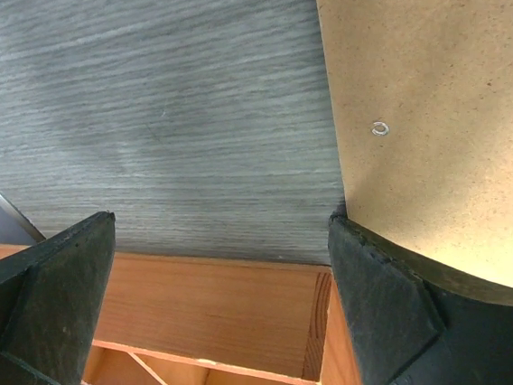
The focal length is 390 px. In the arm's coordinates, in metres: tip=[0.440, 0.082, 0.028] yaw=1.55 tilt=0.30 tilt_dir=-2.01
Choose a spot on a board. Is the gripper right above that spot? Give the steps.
Board: at (479, 116)
Where the gripper would land: (230, 198)
Error right in the picture ≈ 0.068 m
Error up in the picture ≈ 0.057 m
Picture right, in the arm's axes = (cos(yaw), sin(yaw)) = (cos(1.55), sin(1.55)) = (0.021, 1.000)
Picture up, in the arm's axes = (-sin(yaw), cos(yaw)) = (-1.000, 0.021)
Move = error right · picture right + error up · picture up = 0.068 · (0.021, 1.000) + 0.057 · (-1.000, 0.021) = (-0.056, 0.069) m
Goal = tip + move = (0.440, 0.082) + (-0.056, 0.069) = (0.384, 0.151) m
Length of the move = √((-0.056)² + 0.069²) = 0.089 m
Lined up (within 0.02 m)? 0.089 ≥ 0.02, so no
